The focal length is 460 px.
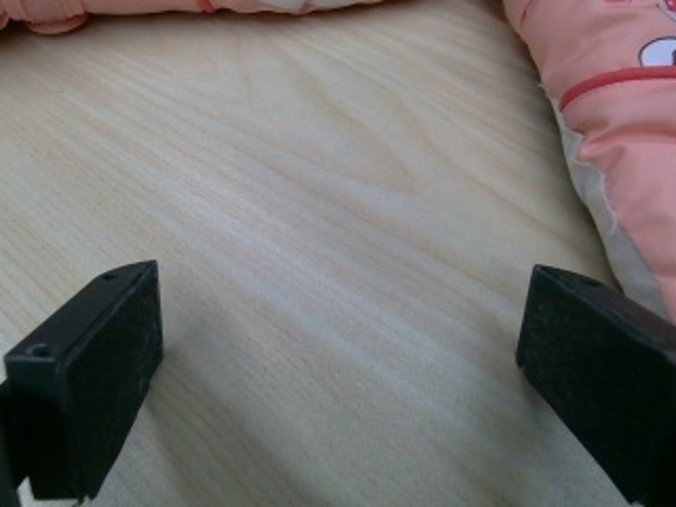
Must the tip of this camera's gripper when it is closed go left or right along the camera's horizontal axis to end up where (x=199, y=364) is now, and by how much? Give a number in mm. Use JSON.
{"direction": "left", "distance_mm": 29}

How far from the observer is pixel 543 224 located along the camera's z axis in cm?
12.6

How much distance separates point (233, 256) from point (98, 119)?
0.06m

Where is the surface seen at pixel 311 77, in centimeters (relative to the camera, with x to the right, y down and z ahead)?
(-0.9, -5.6, 14.7)

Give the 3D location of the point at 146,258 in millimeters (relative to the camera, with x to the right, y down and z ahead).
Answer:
(-48, 1, 111)

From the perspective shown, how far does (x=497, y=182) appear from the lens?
0.433 feet

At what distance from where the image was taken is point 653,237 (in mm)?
99

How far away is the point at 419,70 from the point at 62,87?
4.49 inches

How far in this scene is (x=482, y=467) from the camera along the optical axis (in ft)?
0.31

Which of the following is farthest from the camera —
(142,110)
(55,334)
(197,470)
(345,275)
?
(142,110)

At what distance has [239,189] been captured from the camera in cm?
12.3

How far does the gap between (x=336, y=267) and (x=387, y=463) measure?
4.6 cm

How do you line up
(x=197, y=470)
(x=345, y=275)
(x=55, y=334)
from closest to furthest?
(x=55, y=334) < (x=197, y=470) < (x=345, y=275)

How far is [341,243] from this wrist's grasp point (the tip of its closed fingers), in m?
0.01

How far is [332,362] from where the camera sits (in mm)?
103

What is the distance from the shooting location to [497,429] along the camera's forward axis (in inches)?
3.92

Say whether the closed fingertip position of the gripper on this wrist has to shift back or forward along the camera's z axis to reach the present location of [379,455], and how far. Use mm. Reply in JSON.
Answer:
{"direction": "back", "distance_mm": 18}

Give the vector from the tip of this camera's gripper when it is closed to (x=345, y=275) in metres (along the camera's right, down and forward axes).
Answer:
(0.003, -0.001, 0.001)

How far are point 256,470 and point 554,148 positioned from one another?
0.12 m

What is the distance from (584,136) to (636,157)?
0.044 ft

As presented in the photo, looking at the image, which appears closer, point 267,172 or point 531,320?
point 531,320

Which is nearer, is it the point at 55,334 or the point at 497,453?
the point at 55,334

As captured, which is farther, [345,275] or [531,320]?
[345,275]

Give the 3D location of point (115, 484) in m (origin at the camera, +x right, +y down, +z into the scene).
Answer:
(-0.044, 0.046, 0.087)

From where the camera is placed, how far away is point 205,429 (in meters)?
0.09

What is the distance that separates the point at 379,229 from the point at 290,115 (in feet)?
0.15

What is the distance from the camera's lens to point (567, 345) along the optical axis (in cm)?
8.1
